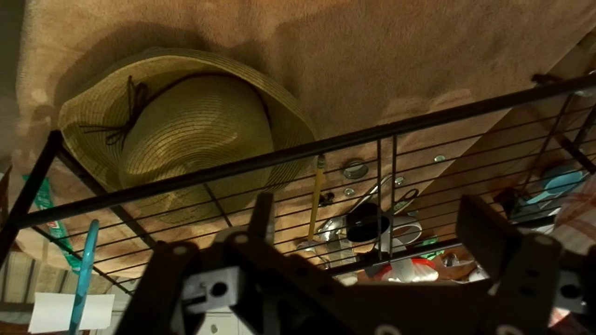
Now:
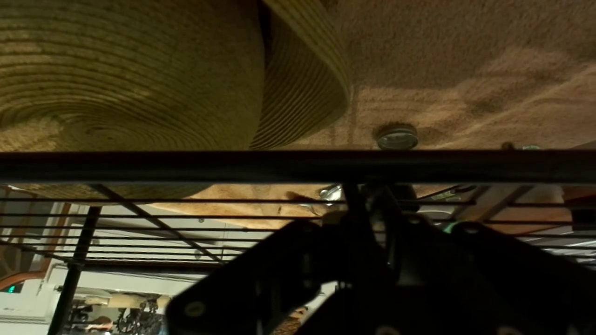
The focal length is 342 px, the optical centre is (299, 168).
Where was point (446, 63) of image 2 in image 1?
[363, 114]
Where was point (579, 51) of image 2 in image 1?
[425, 95]
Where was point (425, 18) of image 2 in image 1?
[343, 95]
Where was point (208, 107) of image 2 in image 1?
[253, 145]
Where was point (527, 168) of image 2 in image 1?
[384, 130]
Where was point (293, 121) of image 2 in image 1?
[289, 165]
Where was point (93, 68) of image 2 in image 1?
[210, 132]
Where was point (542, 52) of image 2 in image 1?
[408, 99]
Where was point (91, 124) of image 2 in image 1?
[198, 167]
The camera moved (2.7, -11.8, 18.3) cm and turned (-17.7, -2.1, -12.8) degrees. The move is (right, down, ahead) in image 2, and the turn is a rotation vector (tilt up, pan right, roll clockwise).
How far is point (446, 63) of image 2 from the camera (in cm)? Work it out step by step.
Same point in image 1: (363, 114)
Lens distortion: small
Corrected for the turn = (363, 114) rotated by (17.7, 2.1, 12.8) degrees = (407, 16)
Shift in y = 16 - 63 = -47 px
Pixels from centre = 16 - 168 = -152 px
Depth = (focal length * move down - pixels from centre * move ahead) / shift = (342 * (-11.8) - (-152) * 18.3) / (-47) = (-4035.6 - (-2781.6)) / (-47) = -1254 / (-47) = 26.7 cm
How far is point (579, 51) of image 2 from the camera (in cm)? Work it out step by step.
Same point in image 1: (425, 95)
Lens distortion: small
Corrected for the turn = (425, 95) rotated by (17.7, 2.1, 12.8) degrees = (482, 9)
Shift in x = 482 - 579 = -97 px
Pixels from centre = 482 - 299 = 183 px
Depth = (focal length * move right - pixels from centre * move ahead) / shift = (342 * 2.7 - 183 * 18.3) / (-97) = (923.4 - 3348.9) / (-97) = -2425.5 / (-97) = 25.0 cm
